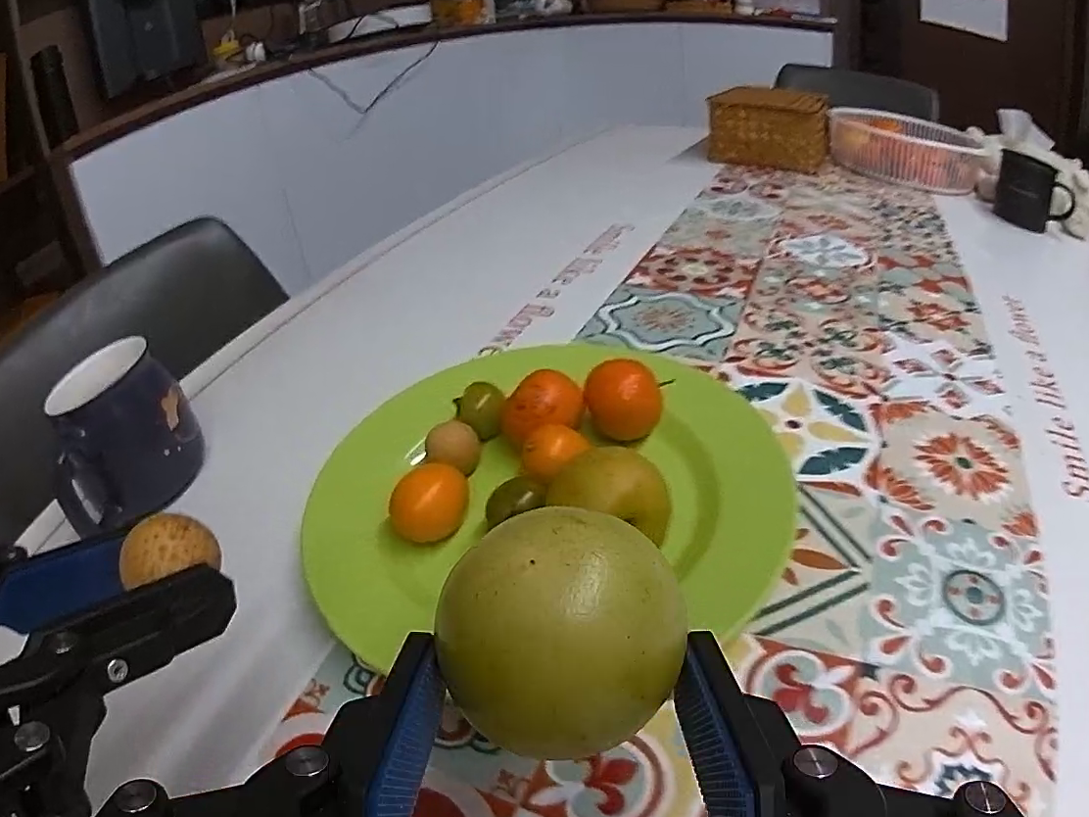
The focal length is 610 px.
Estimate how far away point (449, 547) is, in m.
0.26
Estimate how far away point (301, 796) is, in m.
0.07
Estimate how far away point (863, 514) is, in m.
0.26
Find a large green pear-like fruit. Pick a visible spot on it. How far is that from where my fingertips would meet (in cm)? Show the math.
Where the fingertips would meet: at (564, 650), depth ≈ 12.9 cm
Large green pear-like fruit: at (563, 615), depth ≈ 9.8 cm
Ahead = object depth − fingertip depth = 9.8 − 12.9 = -3.1 cm
Right of the fingertips ≈ 0.0 cm
Down from the fingertips ≈ -1.5 cm
Straight-line distance = √(ahead² + right² + down²) = √((-3.1)² + 0.0² + (-1.5)²) = 3.4 cm
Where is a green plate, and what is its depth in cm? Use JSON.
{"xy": [373, 585], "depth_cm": 23.7}
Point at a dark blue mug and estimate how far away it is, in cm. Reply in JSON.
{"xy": [122, 416], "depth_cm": 26.8}
